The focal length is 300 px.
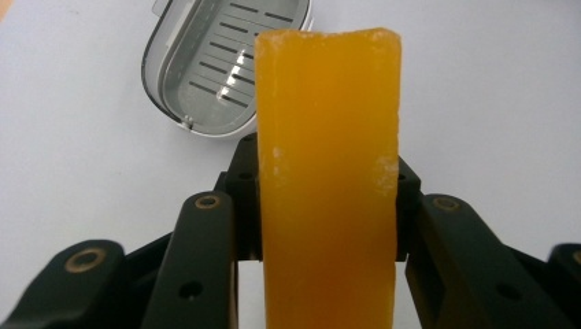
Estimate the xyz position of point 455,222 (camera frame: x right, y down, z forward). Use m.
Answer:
(0.039, 0.014, 0.069)

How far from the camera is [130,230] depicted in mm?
239

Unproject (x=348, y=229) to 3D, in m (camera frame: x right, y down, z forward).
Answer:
(0.015, 0.017, 0.075)

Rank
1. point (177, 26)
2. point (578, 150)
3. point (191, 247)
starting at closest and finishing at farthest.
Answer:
point (191, 247) < point (177, 26) < point (578, 150)

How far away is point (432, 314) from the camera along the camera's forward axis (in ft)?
0.225

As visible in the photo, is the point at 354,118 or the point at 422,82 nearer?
the point at 354,118

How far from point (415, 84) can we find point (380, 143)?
0.623 feet

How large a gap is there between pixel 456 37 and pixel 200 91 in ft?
0.674

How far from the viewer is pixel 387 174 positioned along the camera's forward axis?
0.242ft

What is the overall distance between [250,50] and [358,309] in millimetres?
183

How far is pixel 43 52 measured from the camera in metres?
0.253

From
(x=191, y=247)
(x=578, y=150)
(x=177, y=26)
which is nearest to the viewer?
(x=191, y=247)

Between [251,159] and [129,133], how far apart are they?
0.631 ft

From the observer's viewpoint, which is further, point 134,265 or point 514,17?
point 514,17

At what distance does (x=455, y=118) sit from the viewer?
23.3cm

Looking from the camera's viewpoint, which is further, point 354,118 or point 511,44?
point 511,44

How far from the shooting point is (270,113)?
7.1 cm

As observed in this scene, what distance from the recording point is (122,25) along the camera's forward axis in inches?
9.90

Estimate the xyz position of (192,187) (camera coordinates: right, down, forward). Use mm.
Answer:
(-78, 19, 239)

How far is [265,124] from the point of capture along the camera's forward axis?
7.2cm

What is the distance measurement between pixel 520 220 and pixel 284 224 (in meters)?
0.239

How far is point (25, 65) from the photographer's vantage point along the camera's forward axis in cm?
25.2

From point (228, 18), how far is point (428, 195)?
0.654 feet
